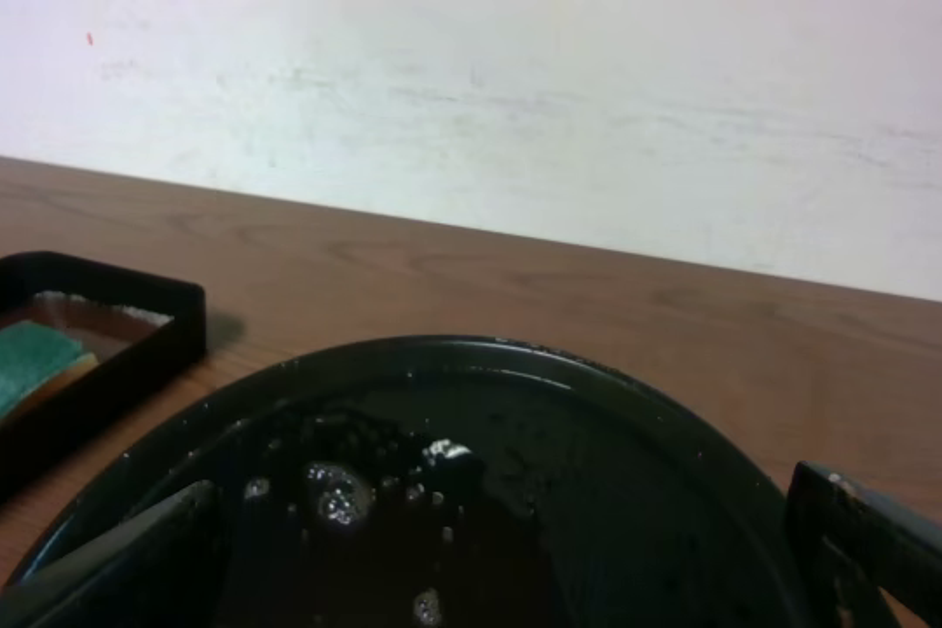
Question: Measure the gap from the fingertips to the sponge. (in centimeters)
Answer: 38.0cm.

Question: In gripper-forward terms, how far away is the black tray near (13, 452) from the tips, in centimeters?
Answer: 15.7cm.

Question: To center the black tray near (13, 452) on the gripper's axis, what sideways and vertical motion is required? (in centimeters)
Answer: Left 24.5cm and down 11.3cm.

